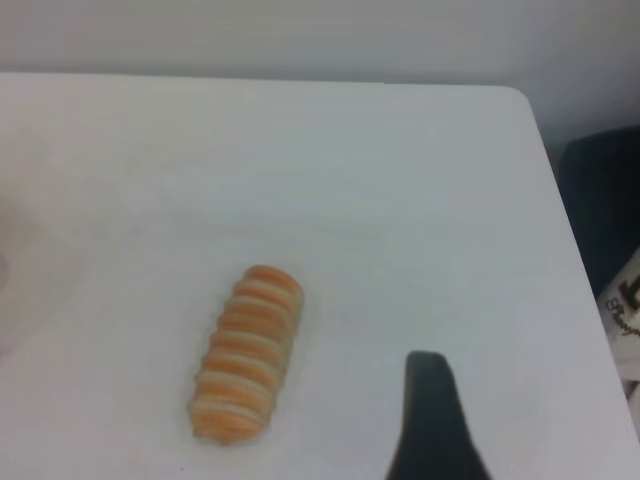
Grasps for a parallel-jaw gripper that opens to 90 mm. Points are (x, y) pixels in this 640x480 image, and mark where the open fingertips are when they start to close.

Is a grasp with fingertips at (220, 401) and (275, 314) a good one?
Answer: No

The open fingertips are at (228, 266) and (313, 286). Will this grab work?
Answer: No

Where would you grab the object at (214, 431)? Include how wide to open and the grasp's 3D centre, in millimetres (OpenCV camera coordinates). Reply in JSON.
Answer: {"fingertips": [[198, 342], [300, 369]], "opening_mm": 84, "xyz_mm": [-52, 89, 485]}

